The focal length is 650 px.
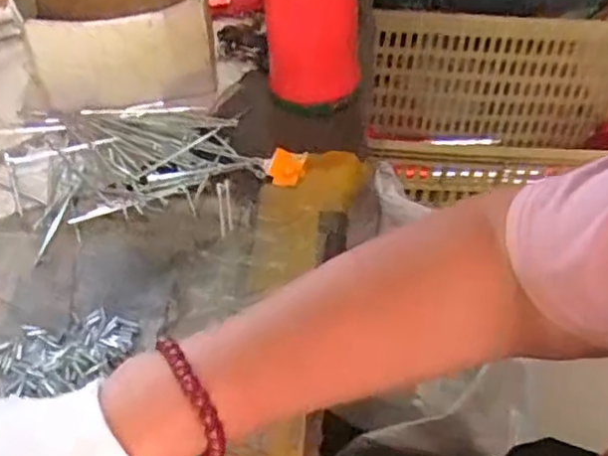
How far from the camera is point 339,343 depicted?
1.023ft

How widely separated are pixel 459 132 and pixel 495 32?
29.7 cm

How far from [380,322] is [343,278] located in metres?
0.03

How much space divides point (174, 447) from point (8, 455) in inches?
2.90

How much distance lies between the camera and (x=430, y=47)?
1.38m

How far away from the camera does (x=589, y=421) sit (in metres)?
0.50

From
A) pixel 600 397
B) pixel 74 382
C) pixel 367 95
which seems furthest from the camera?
pixel 367 95

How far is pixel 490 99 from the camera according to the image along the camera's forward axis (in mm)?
1435

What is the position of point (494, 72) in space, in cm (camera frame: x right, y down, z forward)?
(40.6, -33.4, 138.7)

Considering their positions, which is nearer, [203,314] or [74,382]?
[74,382]

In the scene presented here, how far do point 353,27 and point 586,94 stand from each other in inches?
38.84

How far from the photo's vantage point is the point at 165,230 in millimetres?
481

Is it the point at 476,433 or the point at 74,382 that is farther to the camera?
the point at 476,433

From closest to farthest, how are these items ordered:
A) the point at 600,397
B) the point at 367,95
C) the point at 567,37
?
1. the point at 600,397
2. the point at 567,37
3. the point at 367,95

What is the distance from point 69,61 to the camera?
1.823 feet

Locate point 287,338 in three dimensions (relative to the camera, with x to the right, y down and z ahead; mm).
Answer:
(-8, 51, 305)

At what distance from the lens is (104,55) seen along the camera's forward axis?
55.4cm

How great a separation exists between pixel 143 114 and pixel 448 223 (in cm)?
32.4

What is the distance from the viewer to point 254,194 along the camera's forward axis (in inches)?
19.97

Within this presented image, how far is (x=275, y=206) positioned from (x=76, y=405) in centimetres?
24.5

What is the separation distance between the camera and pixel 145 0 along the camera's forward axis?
0.63 metres

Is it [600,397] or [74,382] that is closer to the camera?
[74,382]

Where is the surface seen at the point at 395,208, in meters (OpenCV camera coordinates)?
(0.106, -0.023, 0.755)
